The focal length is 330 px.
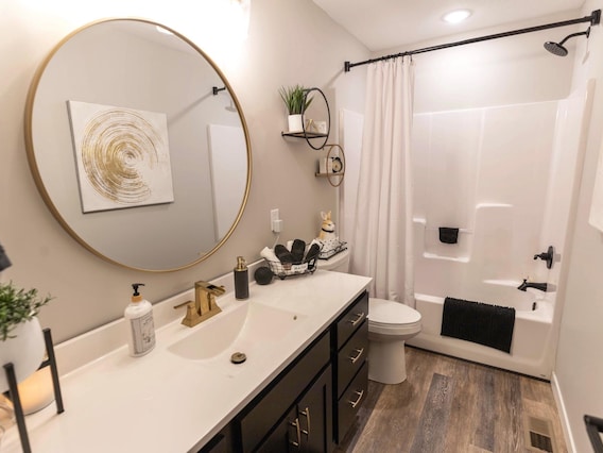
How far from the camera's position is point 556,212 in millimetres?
2535

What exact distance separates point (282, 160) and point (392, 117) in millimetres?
879

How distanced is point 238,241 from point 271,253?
208mm

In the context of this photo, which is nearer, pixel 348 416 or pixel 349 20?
pixel 348 416

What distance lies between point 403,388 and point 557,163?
204 centimetres

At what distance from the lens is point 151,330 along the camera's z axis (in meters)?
1.09

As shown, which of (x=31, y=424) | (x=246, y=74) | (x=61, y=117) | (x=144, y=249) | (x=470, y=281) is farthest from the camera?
(x=470, y=281)

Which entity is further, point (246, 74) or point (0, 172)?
point (246, 74)

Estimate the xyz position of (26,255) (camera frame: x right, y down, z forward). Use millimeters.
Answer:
(-748, 79, 885)

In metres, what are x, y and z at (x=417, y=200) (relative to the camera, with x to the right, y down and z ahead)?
(1.09, -0.25, 3.12)

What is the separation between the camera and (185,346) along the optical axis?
3.83 feet

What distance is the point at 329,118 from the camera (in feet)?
7.36

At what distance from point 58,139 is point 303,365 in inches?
40.9

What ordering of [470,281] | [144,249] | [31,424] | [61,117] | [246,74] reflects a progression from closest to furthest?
[31,424] < [61,117] < [144,249] < [246,74] < [470,281]

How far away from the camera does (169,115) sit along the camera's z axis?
1233 mm

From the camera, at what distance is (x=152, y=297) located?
1223mm

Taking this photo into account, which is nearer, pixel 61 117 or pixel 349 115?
pixel 61 117

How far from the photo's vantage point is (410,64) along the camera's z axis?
2.18m

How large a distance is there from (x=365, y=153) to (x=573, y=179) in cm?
120

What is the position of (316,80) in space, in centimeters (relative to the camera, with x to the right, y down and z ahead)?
(10, -95, 214)

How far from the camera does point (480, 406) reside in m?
1.97

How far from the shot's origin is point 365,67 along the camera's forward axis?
2.74m

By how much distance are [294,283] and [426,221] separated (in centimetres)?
186
